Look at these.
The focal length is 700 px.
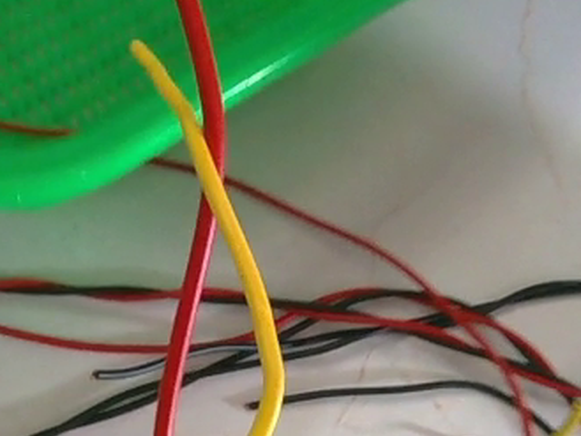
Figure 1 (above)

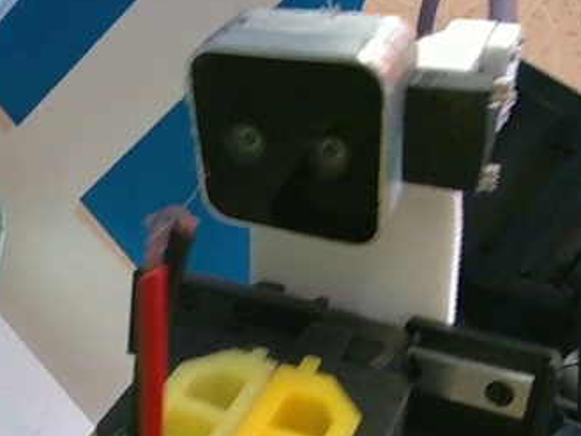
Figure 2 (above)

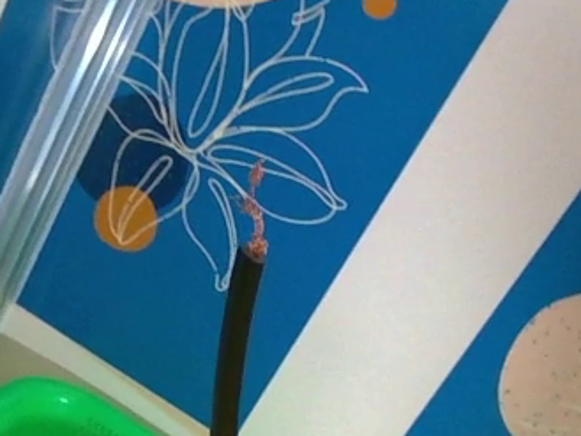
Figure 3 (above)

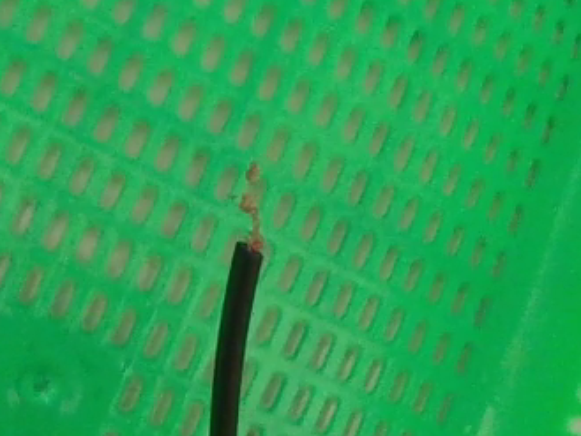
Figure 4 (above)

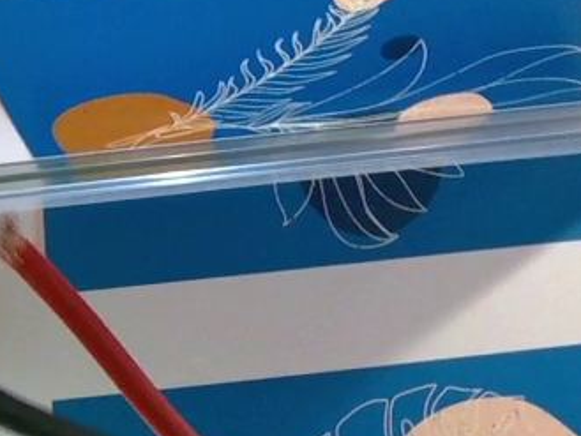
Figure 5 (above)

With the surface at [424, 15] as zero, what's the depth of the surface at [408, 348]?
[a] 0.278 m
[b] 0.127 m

b

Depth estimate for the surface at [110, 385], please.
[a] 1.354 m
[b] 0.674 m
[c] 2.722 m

b

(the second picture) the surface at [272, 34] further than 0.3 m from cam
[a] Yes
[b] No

b

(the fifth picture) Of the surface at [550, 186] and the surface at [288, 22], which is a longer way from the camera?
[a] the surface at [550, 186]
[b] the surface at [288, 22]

a

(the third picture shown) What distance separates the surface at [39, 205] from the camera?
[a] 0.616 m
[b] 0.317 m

a

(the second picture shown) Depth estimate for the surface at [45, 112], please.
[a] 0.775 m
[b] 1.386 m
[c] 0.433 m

a

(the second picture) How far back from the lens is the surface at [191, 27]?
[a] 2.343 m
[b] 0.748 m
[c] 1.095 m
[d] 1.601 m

b

